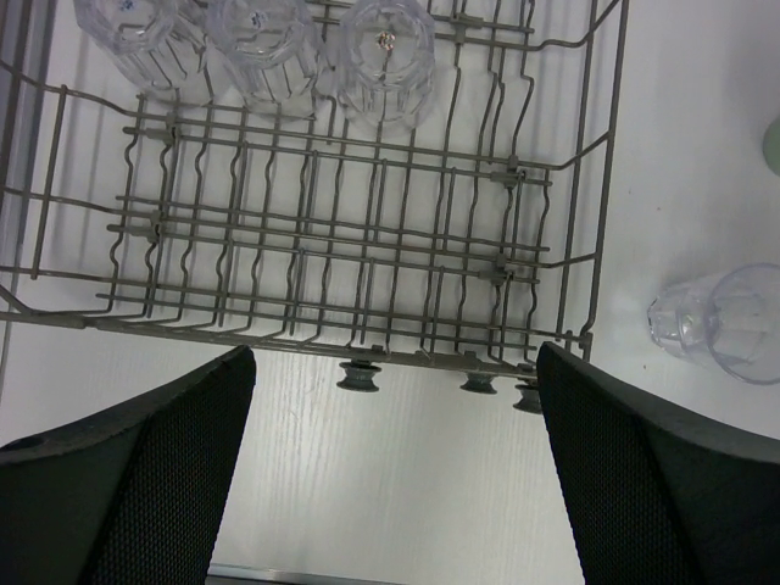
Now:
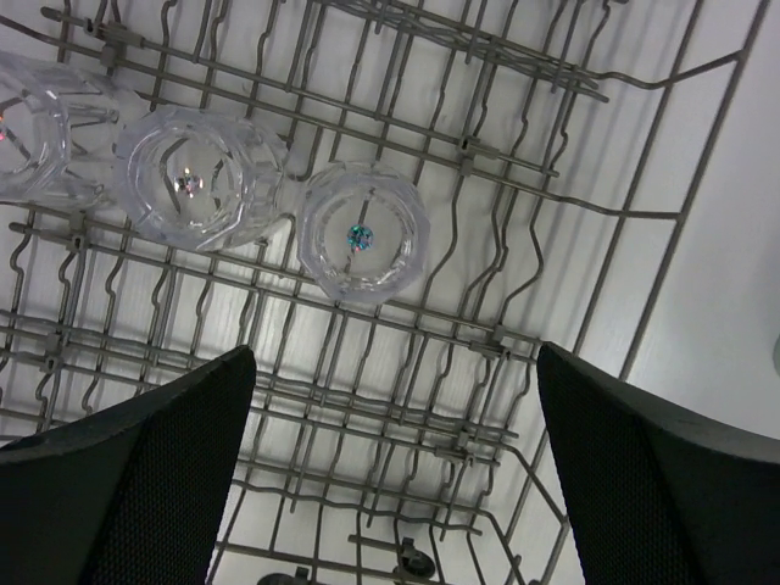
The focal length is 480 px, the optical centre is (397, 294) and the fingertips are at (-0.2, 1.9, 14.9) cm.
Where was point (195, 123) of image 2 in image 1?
out of view
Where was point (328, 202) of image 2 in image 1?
[361, 12]
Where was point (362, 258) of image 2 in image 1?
[389, 59]
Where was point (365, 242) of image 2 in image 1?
[389, 42]
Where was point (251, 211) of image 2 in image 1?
[304, 27]
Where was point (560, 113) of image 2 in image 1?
out of view
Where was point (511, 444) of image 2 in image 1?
[545, 260]
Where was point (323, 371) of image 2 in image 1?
[372, 215]
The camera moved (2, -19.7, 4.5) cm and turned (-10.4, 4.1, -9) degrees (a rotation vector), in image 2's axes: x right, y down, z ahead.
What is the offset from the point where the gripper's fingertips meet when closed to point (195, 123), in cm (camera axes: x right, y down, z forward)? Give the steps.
Match in image 1: out of view, so can't triangulate
Depth by eye: about 21.6 cm
Right of the camera: about -9.2 cm
Down from the camera: about -7.8 cm
From the fingertips = (right, down, depth) - fingertips = (-9.2, -7.8, 21.6) - (-0.2, 1.9, 14.9) = (-9.0, -9.7, 6.7) cm
Would the fingertips close on that exact spot? no
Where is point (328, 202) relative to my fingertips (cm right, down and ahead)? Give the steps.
Match in image 1: (361, 12)
Lens distortion: small
Without the rotation = (361, 12) rotated by (10.4, -4.1, 9) degrees = (378, -128)
Shift in y = -128 - 202 = -330 px
Pixels from centre = -128 - 294 = -422 px
Depth = (focal length * move down - pixels from centre * move ahead) / shift = (480 * (-19.7) - (-422) * 4.5) / (-330) = (-9456 - (-1899)) / (-330) = -7557 / (-330) = 22.9 cm
Right of the camera = (x - centre x) * depth / focal length = (328 - 397) * 22.9 / 480 = -3.3 cm
Down from the camera = (y - centre y) * depth / focal length = (202 - 294) * 22.9 / 480 = -4.4 cm
From the fingertips = (right, down, depth) - fingertips = (-3.3, -4.4, 22.9) - (-0.2, 1.9, 14.9) = (-3.1, -6.3, 8.0) cm
Would the fingertips close on that exact spot? no
